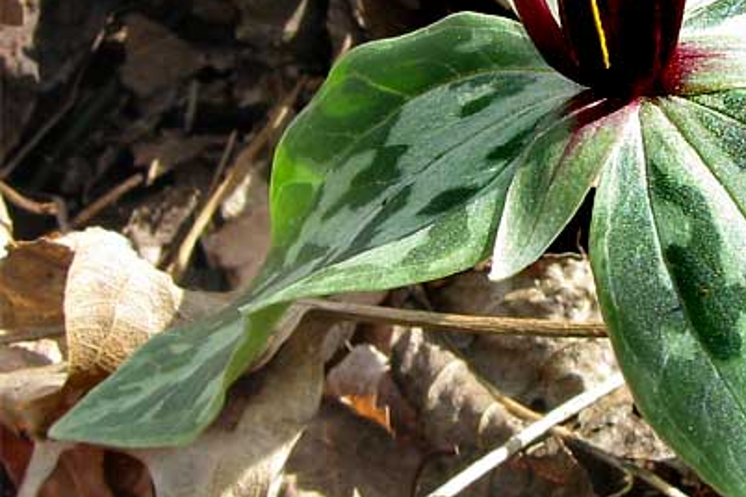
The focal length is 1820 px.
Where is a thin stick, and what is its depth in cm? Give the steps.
Position in the image: (455, 321)
Endpoints: (295, 303), (604, 332)
Size in pixels = √((604 − 295)² + (332 − 303)²) = 310 px
Real size ≈ 4.8 cm
Depth = focal length × real size / size in pixels = 1820 × 4.8 / 310 = 28.2 cm
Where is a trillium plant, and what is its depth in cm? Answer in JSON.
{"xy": [698, 227], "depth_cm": 23.6}
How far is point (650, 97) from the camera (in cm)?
25.1
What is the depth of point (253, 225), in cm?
32.3
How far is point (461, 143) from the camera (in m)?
0.254
